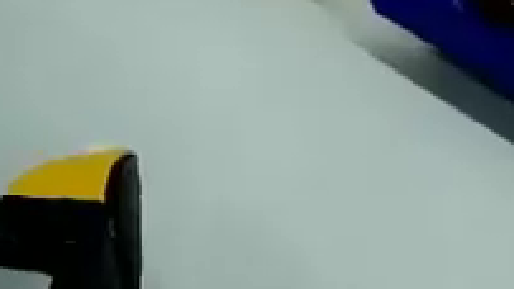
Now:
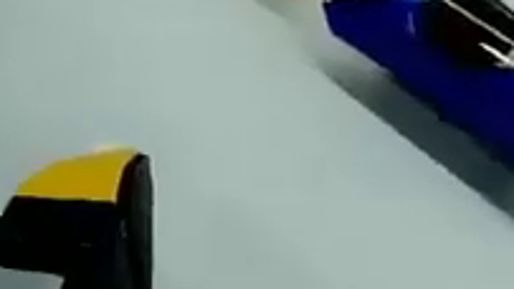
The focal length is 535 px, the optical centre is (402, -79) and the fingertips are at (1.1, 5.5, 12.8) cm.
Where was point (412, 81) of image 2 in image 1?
[456, 53]
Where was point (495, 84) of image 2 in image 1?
out of view
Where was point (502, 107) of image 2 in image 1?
out of view
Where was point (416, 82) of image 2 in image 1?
[460, 53]
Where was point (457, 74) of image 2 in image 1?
[500, 39]
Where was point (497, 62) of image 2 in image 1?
out of view
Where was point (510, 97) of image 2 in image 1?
out of view
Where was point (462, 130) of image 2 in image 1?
[505, 96]
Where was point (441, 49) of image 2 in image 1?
[484, 16]
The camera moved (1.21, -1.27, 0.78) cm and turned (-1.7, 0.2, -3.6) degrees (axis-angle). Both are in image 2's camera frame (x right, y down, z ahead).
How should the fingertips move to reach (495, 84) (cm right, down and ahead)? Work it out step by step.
In image 1: out of view, so can't triangulate
Depth ≈ 15.0 cm
Right of the camera ≈ 2.7 cm
Down from the camera ≈ 4.8 cm
From the fingertips = (right, down, depth) − fingertips = (2.7, 4.8, 15.0) − (1.1, 5.5, 12.8) = (1.6, -0.7, 2.2) cm
If I closed now, would that point be between the fingertips? no
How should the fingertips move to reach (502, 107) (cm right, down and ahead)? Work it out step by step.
In image 1: out of view, so can't triangulate
Depth ≈ 14.8 cm
Right of the camera ≈ 2.9 cm
Down from the camera ≈ 5.5 cm
From the fingertips = (right, down, depth) − fingertips = (2.9, 5.5, 14.8) − (1.1, 5.5, 12.8) = (1.8, 0.0, 2.0) cm
If I closed now, would that point be between the fingertips? no
